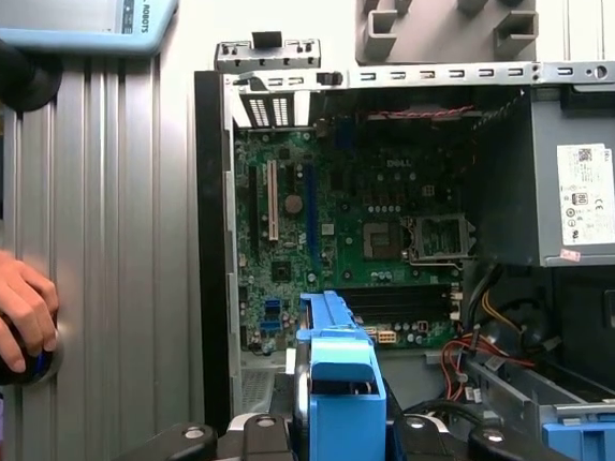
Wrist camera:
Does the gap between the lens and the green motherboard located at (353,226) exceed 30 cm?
yes
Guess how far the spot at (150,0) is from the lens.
45.2 cm
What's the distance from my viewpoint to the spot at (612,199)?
32.9 cm
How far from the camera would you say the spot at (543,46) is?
49.3 cm
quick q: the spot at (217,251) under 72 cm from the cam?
yes
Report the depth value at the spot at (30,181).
47.7 cm
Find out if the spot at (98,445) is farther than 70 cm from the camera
no
